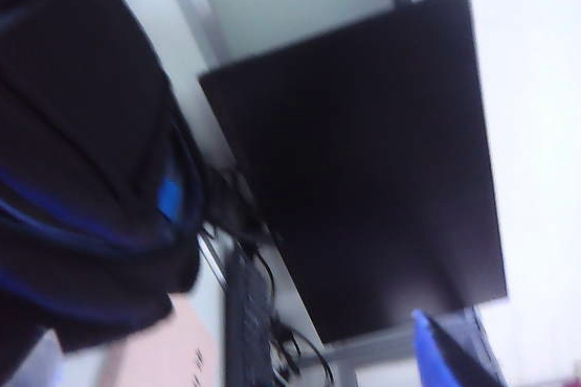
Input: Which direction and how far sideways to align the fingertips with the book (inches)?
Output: 3.7 in left
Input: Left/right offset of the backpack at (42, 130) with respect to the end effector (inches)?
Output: 3.5 in left
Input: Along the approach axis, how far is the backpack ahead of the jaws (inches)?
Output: 4.1 in
